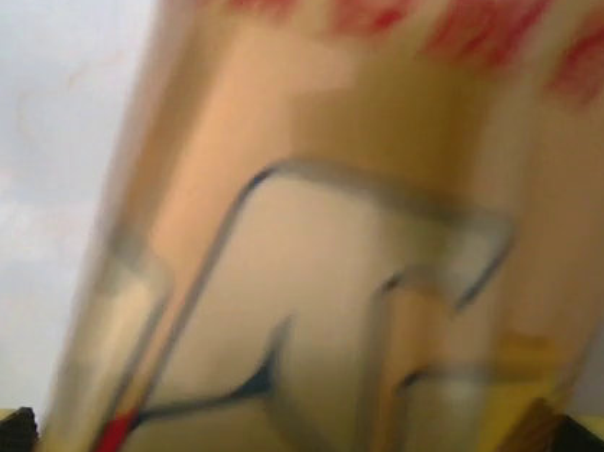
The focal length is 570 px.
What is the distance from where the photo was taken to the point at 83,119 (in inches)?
5.80

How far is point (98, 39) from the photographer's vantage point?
0.470 ft

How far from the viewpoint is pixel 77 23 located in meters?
0.15

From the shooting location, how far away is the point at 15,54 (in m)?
0.16

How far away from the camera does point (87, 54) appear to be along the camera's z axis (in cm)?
14.6

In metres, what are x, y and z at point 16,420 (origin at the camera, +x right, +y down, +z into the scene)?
(-0.045, 0.031, 0.087)

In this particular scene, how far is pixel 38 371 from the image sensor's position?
16.1 centimetres

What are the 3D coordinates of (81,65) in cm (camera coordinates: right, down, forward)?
(-5.7, -4.2, 14.7)

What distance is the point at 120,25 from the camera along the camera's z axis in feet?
0.46

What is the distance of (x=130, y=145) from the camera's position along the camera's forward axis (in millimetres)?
139

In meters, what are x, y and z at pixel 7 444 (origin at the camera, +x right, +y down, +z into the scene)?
(-0.045, 0.034, 0.085)

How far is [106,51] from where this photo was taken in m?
0.14
